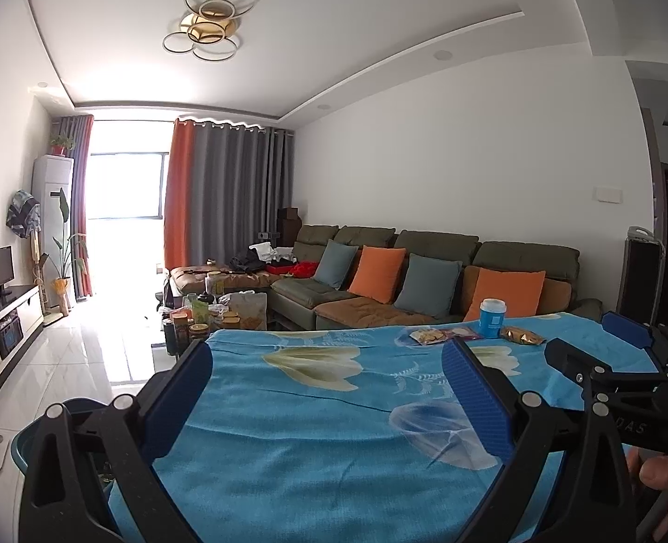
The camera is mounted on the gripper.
Q1. In this picture, how far from the camera is the spot at x=234, y=272? Use a full sentence.
A1. The camera sees the spot at x=234, y=272 at a depth of 2.73 meters.

Q2. depth of the spot at x=200, y=119
Use a full sentence.
A2. The camera is separated from the spot at x=200, y=119 by 3.18 meters.

Q3. delta depth the spot at x=342, y=191 vs the spot at x=522, y=149? Use a full sentence.
A3. Along the optical axis, the spot at x=342, y=191 is offset behind the spot at x=522, y=149 by 1.66 meters.

Q4. How far into the scene is the spot at x=279, y=98, counting from the camera? Use a full sentence.
A4. Along the camera's viewing axis, the spot at x=279, y=98 is 2.99 meters out.

Q5. Is the spot at x=139, y=122 more distant from the camera than 6.2 meters?
A5. no

Q6. Could you estimate how far the spot at x=358, y=252 is from the camera? Use a full sentence.
A6. In this image, the depth of the spot at x=358, y=252 is roughly 2.45 meters.

